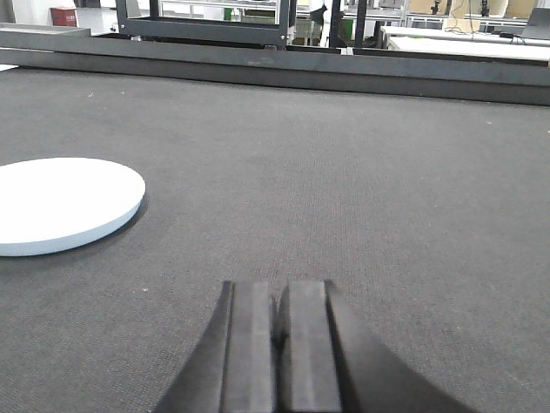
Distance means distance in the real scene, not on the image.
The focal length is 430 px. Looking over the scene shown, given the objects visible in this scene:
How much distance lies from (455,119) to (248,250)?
24.22 inches

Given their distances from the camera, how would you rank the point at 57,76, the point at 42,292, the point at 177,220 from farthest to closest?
the point at 57,76
the point at 177,220
the point at 42,292

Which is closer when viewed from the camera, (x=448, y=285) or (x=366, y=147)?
(x=448, y=285)

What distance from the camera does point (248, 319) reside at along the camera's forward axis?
3.84 inches

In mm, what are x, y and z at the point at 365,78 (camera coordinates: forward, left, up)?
(999, -210, 298)

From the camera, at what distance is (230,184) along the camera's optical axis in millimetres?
513

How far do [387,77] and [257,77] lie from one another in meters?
0.306

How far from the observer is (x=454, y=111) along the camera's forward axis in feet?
2.915

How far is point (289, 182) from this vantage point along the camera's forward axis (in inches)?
20.65

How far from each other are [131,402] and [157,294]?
0.082 m

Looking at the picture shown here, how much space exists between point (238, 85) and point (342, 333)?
3.265 ft

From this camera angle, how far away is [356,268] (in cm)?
38.1

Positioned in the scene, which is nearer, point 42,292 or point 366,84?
point 42,292

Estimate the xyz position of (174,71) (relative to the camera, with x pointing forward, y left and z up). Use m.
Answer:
(1.048, 0.246, 0.332)

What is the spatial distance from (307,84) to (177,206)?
653 mm

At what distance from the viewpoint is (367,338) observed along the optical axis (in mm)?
92

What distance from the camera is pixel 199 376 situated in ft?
0.263

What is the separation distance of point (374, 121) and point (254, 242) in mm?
484

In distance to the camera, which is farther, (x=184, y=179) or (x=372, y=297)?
(x=184, y=179)

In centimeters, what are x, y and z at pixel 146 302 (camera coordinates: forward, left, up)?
(31.6, 9.3, -7.0)

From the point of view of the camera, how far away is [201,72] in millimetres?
1040

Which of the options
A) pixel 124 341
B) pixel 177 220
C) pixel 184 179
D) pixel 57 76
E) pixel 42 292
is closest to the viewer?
pixel 124 341

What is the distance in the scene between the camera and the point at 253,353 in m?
0.087
